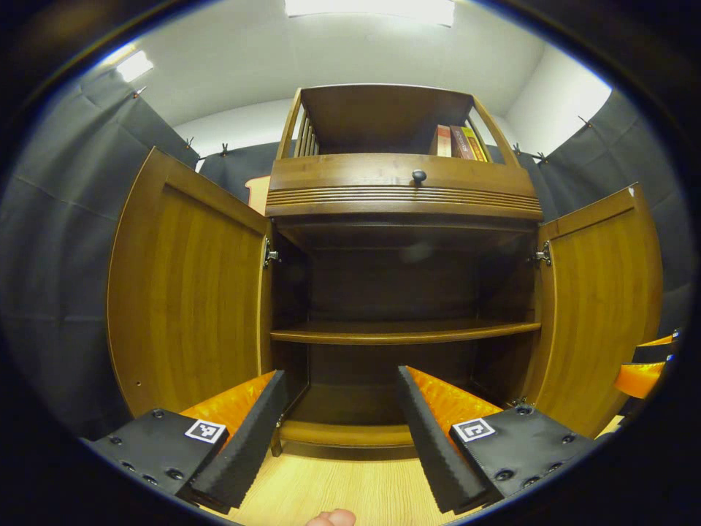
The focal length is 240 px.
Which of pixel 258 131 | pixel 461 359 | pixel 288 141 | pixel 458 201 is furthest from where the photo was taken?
pixel 258 131

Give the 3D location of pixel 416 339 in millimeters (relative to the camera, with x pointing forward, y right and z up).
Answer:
(360, 111, -143)

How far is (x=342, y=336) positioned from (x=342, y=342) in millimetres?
14

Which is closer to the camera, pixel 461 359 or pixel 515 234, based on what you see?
pixel 515 234

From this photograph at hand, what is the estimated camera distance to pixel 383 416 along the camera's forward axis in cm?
49.4

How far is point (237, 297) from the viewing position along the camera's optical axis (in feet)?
1.02

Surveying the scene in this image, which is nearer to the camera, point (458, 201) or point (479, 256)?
point (458, 201)

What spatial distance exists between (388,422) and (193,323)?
1.743ft

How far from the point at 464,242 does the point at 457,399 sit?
2.115ft

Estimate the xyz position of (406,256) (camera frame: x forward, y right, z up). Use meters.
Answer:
(0.761, 0.186, 0.026)

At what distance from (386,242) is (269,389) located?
0.60m

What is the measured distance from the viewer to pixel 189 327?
0.688 ft

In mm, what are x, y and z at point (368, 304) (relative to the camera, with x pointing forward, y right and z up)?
(740, 58, -151)

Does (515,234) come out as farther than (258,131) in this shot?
No

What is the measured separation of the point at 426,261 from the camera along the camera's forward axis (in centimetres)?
75.9

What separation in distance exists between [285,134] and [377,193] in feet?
1.06

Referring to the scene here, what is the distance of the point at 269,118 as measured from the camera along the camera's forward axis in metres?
1.69

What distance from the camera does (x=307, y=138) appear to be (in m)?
0.70

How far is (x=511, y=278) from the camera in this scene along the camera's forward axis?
0.50 metres

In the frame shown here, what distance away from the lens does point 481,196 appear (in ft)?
1.29

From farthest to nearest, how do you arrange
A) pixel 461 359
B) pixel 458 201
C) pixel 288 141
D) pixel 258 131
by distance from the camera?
pixel 258 131 > pixel 461 359 > pixel 288 141 > pixel 458 201

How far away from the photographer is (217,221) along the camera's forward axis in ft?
0.88

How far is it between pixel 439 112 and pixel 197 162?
1.31 m
